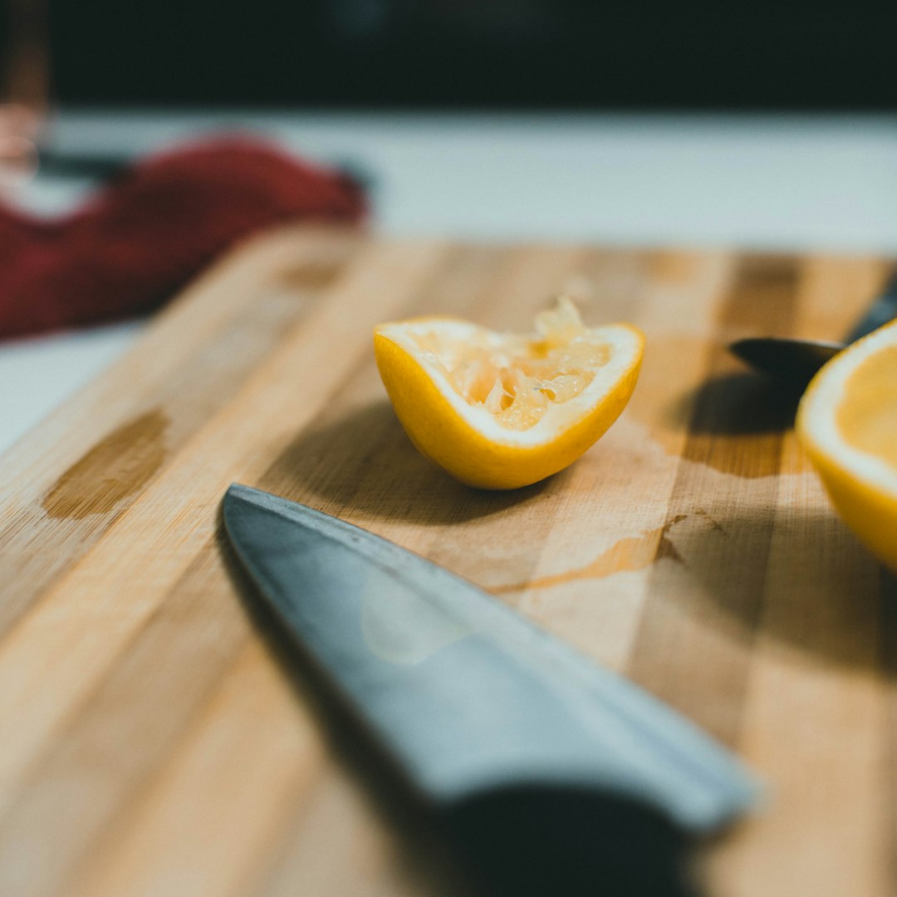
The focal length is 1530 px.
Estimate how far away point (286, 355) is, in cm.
44.6
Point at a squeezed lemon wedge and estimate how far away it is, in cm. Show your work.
Position in the image: (506, 392)
Opposite edges: (390, 394), (632, 387)
Apparent span = sqrt((632 - 390)^2 + (394 - 387)^2) = 242 px
Physical span: about 5.7 cm
Depth = focal length * physical span / apparent span = 1530 * 5.7 / 242 = 36.0 cm
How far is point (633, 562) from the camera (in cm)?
33.8
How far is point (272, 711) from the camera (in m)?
0.30
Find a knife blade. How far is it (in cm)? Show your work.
Position in the image: (473, 676)
Opposite edges: (227, 533), (729, 820)
Apparent span = sqrt((729 - 227)^2 + (820 - 533)^2) = 578 px
Physical span: about 11.1 cm
Depth = focal length * physical span / apparent span = 1530 * 11.1 / 578 = 29.4 cm
